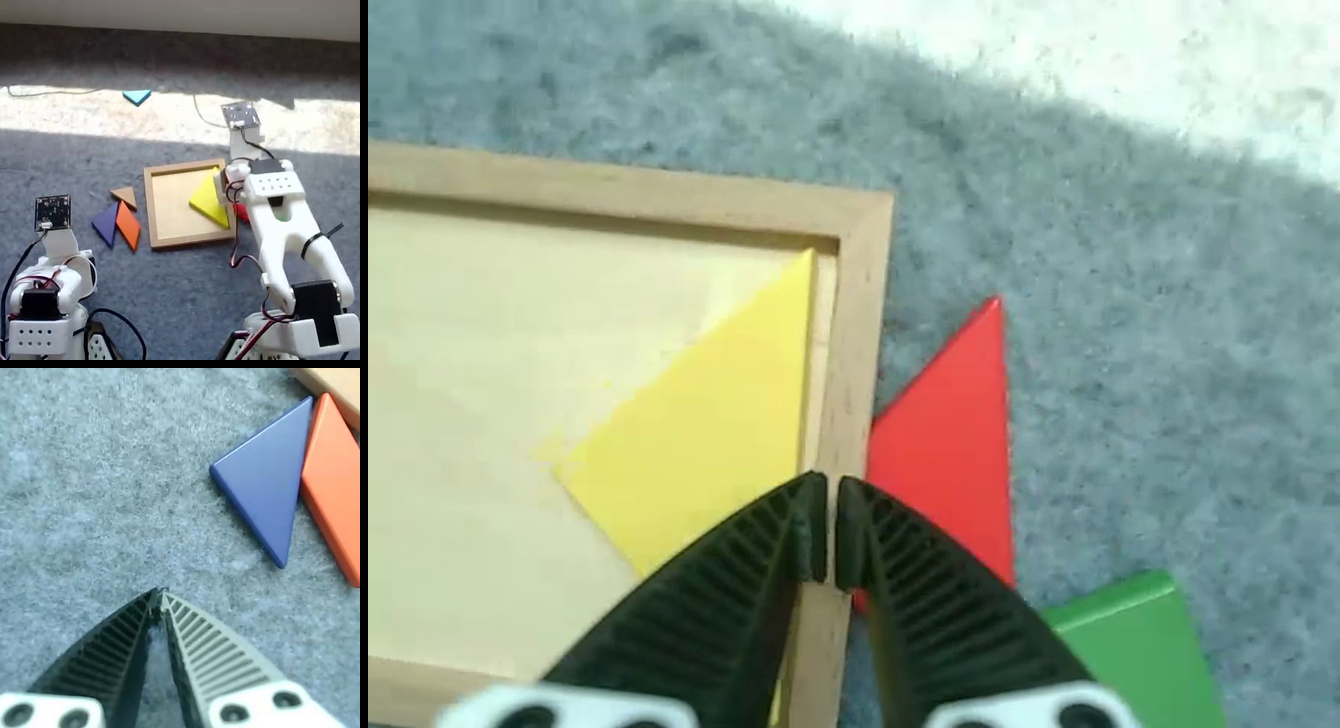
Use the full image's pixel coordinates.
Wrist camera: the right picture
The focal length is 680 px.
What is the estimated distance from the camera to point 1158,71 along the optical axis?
144 mm

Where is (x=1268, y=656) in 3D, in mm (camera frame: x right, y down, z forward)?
(86, 63, 148)

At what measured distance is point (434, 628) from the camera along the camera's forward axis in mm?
145

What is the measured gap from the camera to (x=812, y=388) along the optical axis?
5.54 inches

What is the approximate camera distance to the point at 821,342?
141 mm

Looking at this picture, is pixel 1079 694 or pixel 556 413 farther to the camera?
pixel 556 413

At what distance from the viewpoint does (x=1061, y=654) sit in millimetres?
84

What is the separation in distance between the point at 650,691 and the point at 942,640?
0.035 m

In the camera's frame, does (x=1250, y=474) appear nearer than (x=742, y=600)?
No

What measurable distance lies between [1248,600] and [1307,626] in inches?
0.59

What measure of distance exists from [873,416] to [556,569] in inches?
2.90

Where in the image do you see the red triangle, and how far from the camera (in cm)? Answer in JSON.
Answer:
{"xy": [952, 442], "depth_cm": 14.2}

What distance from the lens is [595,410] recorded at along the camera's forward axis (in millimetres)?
142

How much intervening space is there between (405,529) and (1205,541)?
0.169m

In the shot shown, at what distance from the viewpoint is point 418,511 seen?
144mm

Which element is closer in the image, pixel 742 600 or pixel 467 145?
pixel 742 600

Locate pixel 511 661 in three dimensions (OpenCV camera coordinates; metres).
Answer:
(-0.076, 0.063, 0.145)

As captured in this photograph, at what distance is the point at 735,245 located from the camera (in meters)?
0.141
